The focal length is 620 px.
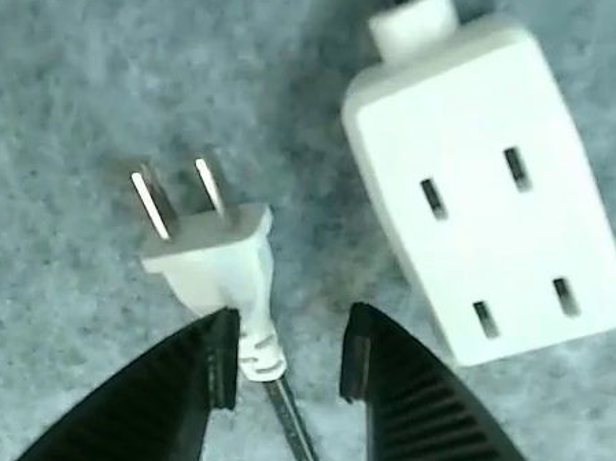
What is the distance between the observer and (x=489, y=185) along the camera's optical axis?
91 millimetres

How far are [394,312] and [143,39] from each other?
0.221 ft

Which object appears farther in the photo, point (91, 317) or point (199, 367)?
point (91, 317)

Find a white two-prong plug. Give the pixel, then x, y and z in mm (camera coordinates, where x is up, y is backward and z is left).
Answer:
(211, 261), at (-6, -114, 18)

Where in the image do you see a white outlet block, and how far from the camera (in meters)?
[486,184], 0.091 meters

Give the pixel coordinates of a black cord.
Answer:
(287, 412)

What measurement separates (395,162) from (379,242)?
2.4 centimetres

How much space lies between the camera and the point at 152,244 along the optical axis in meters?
0.117

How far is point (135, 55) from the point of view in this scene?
0.330ft

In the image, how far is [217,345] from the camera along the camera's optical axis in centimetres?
11.0

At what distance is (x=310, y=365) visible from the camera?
130 millimetres

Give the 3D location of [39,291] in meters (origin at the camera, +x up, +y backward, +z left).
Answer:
(-0.013, -0.130, 0.057)

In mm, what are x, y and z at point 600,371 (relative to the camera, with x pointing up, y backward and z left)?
(-26, -120, -54)

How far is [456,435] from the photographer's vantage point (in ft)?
0.296

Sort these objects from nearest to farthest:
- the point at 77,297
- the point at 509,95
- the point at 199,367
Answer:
the point at 509,95 < the point at 199,367 < the point at 77,297

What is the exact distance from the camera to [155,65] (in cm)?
10.1

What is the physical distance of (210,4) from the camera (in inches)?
3.73

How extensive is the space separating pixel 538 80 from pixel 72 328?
0.105 meters
